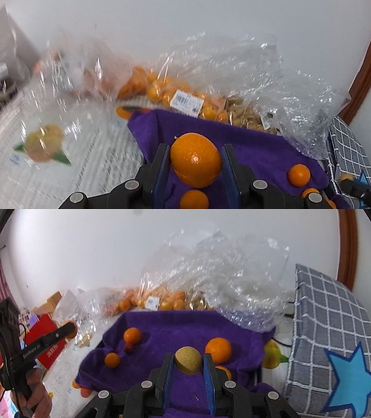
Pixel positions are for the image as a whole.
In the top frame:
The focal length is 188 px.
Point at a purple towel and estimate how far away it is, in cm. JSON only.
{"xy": [259, 149], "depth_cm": 33.3}
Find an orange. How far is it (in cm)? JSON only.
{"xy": [196, 159], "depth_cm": 10.9}
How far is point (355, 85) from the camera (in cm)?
53.6
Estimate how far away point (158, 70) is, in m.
0.365
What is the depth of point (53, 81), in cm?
21.4
